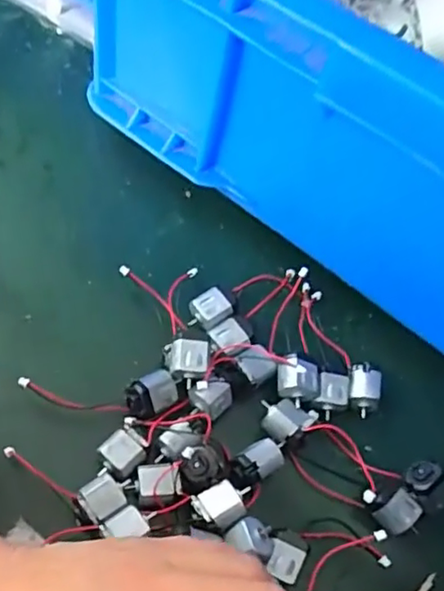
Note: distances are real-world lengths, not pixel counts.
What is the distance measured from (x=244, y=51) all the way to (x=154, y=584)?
9.36 inches

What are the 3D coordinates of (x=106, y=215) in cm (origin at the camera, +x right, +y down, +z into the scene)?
(-7.1, -4.6, 37.1)

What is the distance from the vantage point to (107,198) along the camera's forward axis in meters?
0.38

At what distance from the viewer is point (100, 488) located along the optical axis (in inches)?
10.31

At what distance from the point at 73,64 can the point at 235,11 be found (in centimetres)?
18.1

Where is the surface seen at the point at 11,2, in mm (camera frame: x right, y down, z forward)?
(-155, -209, 462)

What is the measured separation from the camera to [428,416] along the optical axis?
0.33m

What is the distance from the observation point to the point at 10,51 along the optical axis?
0.44 m

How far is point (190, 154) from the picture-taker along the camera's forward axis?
1.208 ft

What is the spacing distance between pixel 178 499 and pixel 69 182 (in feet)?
0.69

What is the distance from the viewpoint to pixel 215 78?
0.33 meters

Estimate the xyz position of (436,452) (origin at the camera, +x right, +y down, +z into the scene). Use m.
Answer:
(0.111, 0.084, 0.321)

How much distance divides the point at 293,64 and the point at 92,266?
5.69 inches

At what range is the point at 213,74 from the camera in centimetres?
32.8

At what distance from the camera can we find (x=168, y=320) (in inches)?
12.98

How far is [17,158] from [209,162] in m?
0.12

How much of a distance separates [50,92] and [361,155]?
0.22 metres

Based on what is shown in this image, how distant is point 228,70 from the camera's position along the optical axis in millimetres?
320
